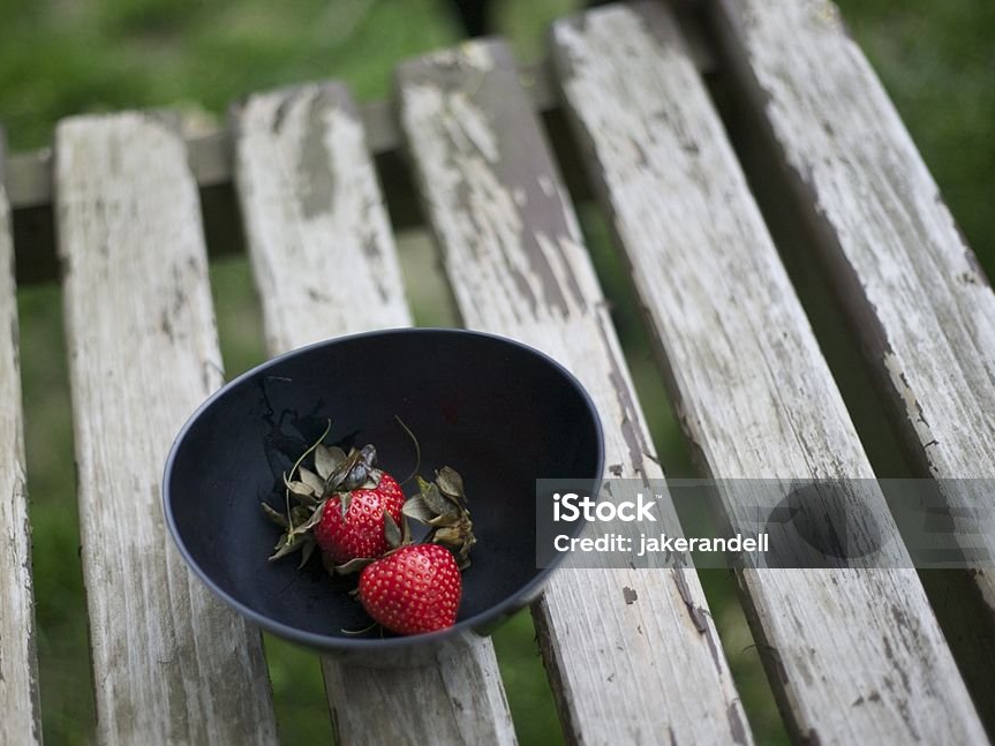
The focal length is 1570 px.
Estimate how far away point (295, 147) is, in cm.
61.6
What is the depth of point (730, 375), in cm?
52.6
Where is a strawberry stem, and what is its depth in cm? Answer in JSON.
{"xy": [414, 449], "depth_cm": 51.1}
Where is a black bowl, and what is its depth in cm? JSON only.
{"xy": [361, 404], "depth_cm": 50.6}
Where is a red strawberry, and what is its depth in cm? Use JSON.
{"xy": [413, 589], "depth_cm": 44.7}
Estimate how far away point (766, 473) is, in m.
0.50
